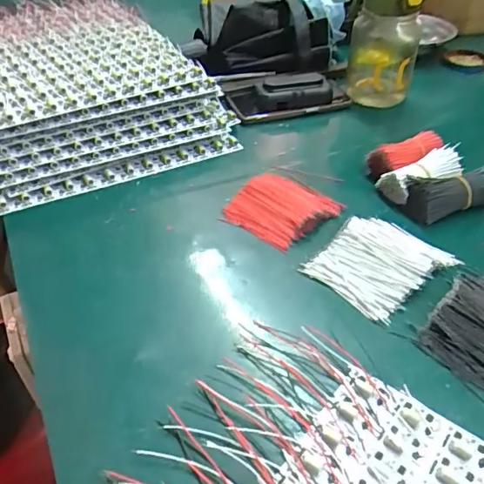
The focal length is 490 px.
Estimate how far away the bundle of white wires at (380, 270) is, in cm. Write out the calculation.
Edge pixels: (298, 270), (463, 263)
True size ≈ 14.7 cm
Size in the image = √((463 − 298)² + (270 − 263)²) = 165 px
Distance from the camera = focal length × true size ÷ size in the image = 490 × 14.7 ÷ 165 = 43.7 cm
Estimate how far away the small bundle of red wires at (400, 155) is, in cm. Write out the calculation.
Edge pixels: (367, 167), (438, 135)
True size ≈ 8.8 cm
Size in the image = √((438 − 367)² + (167 − 135)²) = 78 px
Distance from the camera = focal length × true size ÷ size in the image = 490 × 8.8 ÷ 78 = 55.3 cm
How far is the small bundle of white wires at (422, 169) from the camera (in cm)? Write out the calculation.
Edge pixels: (374, 186), (459, 144)
True size ≈ 10.1 cm
Size in the image = √((459 − 374)² + (186 − 144)²) = 95 px
Distance from the camera = focal length × true size ÷ size in the image = 490 × 10.1 ÷ 95 = 52.1 cm
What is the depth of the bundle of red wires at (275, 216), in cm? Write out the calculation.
Edge pixels: (222, 214), (343, 206)
True size ≈ 12.3 cm
Size in the image = √((343 − 222)² + (214 − 206)²) = 121 px
Distance from the camera = focal length × true size ÷ size in the image = 490 × 12.3 ÷ 121 = 49.8 cm
